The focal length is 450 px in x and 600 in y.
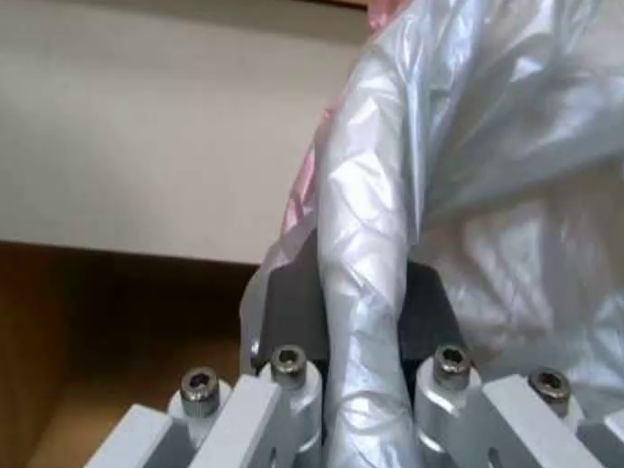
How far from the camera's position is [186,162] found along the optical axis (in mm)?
308

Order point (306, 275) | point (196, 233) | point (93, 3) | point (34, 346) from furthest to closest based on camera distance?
point (34, 346) > point (196, 233) > point (93, 3) > point (306, 275)

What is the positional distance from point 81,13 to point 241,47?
9.7 cm

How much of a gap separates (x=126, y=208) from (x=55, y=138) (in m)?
0.056

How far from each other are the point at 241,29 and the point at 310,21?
0.142 ft

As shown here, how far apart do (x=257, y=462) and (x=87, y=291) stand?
0.557m

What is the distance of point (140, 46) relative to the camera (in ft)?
0.914

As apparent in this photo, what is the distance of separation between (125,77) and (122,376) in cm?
33.9

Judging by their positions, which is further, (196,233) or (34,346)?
(34,346)

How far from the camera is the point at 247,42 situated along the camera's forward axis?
0.283m

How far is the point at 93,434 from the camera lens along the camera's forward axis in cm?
47.0

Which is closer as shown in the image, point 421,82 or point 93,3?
point 421,82

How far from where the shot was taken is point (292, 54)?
0.288m

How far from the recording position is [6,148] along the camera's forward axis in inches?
11.57

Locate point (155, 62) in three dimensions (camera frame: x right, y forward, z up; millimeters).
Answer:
(-99, 283, 81)

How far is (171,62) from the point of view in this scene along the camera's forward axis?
283 millimetres

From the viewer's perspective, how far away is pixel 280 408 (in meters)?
0.084

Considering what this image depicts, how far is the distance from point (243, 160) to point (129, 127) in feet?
0.252

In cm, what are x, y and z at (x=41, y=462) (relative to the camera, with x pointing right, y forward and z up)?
(-27.5, 43.9, -17.4)

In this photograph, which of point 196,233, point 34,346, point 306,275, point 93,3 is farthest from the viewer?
point 34,346

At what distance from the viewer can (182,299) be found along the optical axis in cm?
64.7

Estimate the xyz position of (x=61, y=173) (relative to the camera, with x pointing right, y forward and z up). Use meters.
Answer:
(-0.173, 0.303, 0.031)
